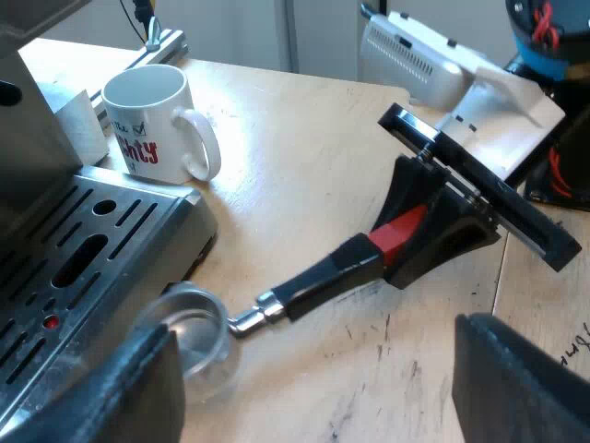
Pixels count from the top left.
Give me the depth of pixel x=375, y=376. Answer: About 40.0 centimeters.
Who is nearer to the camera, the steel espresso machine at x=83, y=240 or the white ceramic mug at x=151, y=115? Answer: The steel espresso machine.
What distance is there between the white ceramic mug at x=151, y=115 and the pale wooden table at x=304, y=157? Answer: About 16.4 centimeters.
